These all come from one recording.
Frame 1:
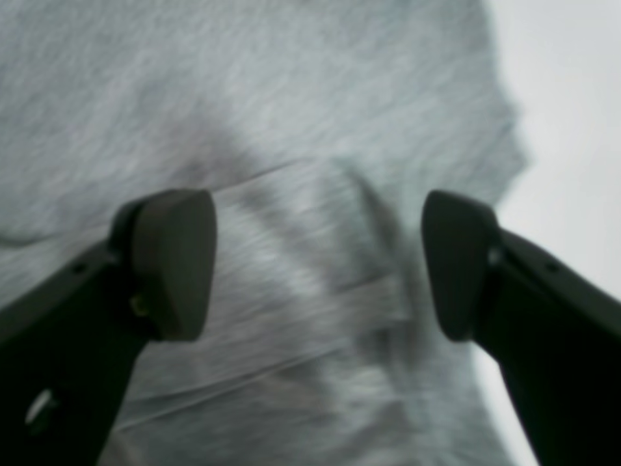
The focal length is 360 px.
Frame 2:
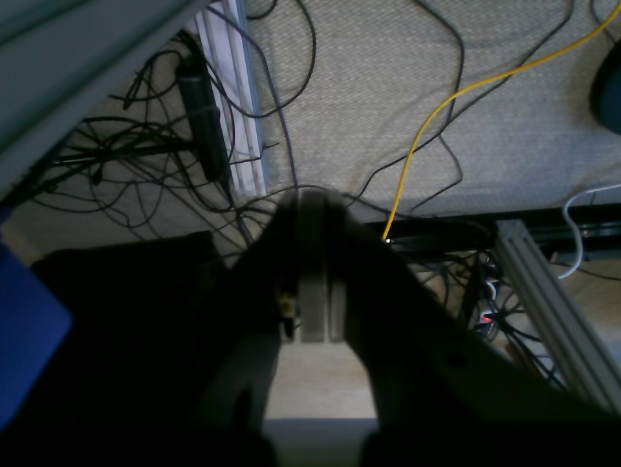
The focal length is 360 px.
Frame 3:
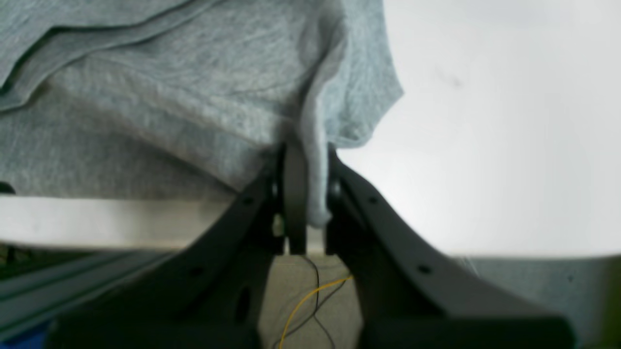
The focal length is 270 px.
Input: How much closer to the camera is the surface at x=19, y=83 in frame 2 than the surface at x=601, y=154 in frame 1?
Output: 29 millimetres
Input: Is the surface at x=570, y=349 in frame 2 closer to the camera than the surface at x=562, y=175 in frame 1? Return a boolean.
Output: false
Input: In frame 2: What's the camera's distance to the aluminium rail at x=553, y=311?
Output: approximately 657 millimetres
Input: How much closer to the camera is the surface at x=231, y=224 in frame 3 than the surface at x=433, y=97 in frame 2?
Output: 570 millimetres
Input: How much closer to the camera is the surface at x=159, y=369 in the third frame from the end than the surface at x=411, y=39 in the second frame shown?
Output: 413 millimetres
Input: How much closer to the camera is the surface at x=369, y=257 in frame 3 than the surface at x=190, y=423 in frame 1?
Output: 88 millimetres
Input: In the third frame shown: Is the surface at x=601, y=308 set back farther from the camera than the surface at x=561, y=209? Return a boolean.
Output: true
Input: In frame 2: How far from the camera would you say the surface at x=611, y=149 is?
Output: approximately 706 millimetres
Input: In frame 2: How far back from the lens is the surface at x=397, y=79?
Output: approximately 622 millimetres
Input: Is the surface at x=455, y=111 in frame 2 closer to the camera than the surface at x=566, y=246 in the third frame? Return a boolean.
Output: false
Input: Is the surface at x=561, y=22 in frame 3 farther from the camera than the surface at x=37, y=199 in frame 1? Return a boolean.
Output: false
